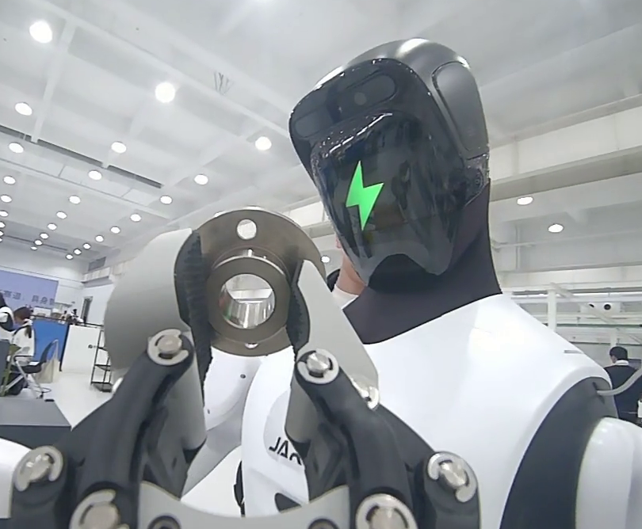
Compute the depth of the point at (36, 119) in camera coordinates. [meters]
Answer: It's about 5.40 m away.
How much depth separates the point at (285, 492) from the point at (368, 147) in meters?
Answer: Looks like 0.06 m.
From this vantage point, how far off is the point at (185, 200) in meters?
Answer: Roughly 7.71 m.
